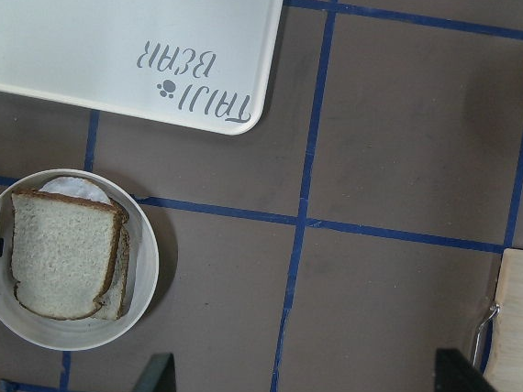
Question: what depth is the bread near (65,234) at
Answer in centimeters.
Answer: 44.0 cm.

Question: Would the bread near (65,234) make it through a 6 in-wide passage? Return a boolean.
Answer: True

